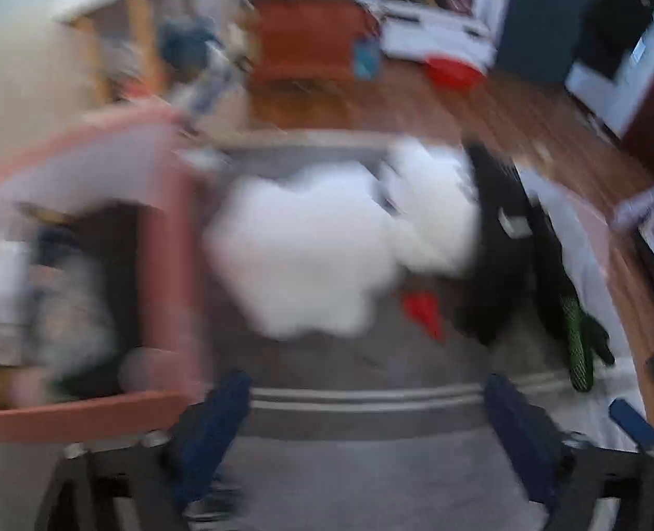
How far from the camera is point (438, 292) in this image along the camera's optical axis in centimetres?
32.9

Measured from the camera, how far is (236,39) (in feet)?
2.847

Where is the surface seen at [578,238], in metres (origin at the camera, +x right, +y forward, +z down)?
(0.378, 0.377, -0.048)

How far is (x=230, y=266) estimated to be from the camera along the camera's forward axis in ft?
0.963

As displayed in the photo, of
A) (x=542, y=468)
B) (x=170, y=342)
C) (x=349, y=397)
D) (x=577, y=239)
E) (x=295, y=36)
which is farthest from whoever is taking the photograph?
(x=295, y=36)

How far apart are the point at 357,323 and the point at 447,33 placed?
2184 millimetres

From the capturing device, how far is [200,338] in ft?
0.946

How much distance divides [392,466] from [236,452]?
0.134 metres

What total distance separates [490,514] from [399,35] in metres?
2.261

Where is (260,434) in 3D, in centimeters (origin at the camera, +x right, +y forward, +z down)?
(-6.0, 24.3, 14.2)

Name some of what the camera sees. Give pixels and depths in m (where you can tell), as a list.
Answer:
- salmon-coloured box [170,253]
- grey rug [363,479]: 0.224 m
- white plush toy [319,253]

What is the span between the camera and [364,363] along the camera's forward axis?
0.284 meters

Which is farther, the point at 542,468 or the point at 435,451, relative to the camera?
the point at 435,451

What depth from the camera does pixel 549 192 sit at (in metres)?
0.426

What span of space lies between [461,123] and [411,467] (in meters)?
1.527

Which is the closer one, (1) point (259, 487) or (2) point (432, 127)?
(1) point (259, 487)

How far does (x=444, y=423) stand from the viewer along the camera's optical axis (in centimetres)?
25.2

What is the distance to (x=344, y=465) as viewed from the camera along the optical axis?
0.231 m
